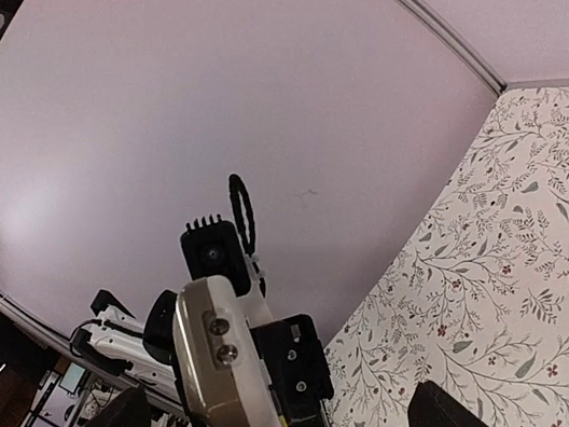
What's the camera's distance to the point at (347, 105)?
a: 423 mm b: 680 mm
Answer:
b: 680 mm
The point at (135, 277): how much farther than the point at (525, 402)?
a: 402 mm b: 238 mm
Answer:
a: 402 mm
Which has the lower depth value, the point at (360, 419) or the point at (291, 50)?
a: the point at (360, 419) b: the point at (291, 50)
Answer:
a: the point at (360, 419)
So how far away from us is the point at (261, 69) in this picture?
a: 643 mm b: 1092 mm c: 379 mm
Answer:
a: 643 mm
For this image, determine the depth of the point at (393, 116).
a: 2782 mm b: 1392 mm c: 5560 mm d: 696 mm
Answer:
d: 696 mm
